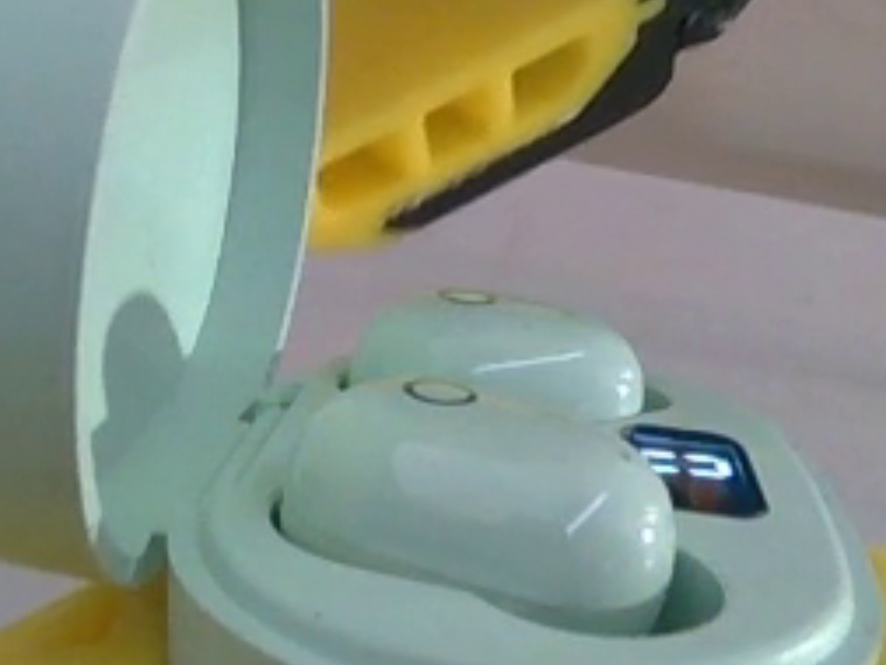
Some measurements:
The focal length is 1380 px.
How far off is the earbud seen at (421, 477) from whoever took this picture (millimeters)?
71 mm.
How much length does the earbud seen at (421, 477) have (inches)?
0.8 in.
